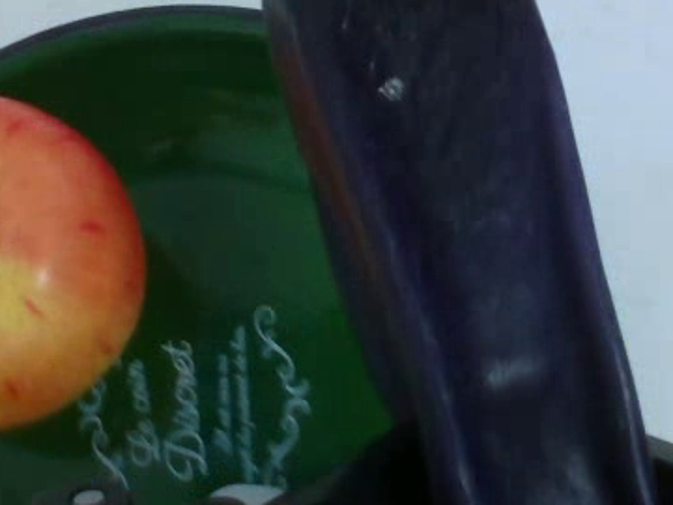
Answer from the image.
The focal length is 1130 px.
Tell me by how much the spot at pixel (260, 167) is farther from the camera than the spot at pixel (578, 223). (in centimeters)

13.7 cm.

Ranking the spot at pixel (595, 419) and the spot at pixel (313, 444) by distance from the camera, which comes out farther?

The spot at pixel (313, 444).

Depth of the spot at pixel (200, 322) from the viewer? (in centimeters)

29.7 cm.

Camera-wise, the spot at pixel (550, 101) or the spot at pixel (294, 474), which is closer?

The spot at pixel (550, 101).

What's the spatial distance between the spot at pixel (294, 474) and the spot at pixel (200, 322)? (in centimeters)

4.7 cm.

